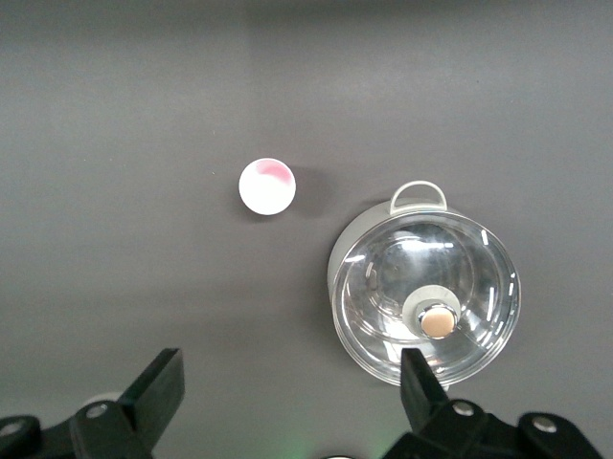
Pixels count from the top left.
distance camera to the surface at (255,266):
596 millimetres.
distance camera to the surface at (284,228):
585 millimetres.
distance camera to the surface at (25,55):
547 millimetres.
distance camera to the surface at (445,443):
88 millimetres.
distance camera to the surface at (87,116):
560 millimetres.
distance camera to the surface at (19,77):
552 millimetres.
